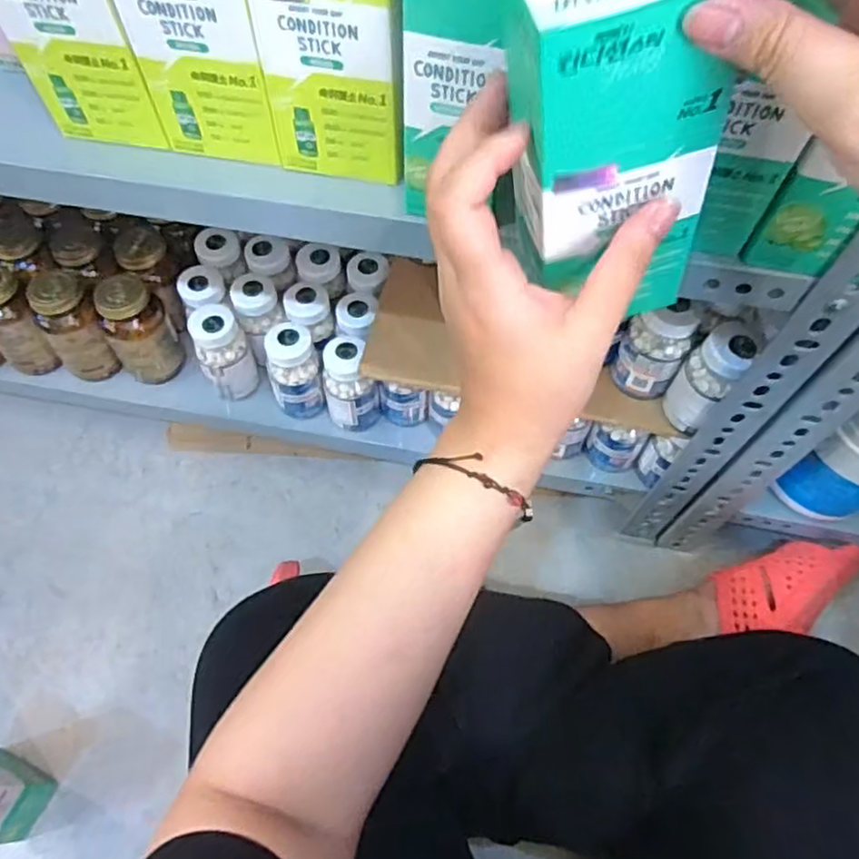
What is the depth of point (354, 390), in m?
0.600
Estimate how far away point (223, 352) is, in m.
0.612
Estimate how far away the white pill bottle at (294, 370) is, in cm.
63.1
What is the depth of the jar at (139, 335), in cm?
64.9
